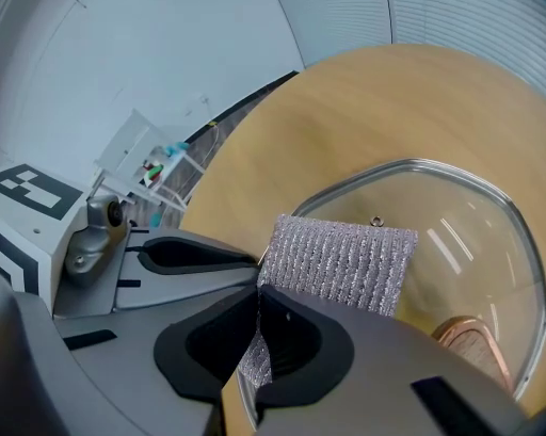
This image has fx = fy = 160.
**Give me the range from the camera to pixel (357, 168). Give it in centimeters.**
approximately 15.2cm

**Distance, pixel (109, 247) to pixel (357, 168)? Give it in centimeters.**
approximately 21.4cm

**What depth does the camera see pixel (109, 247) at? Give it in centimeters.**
approximately 7.0cm

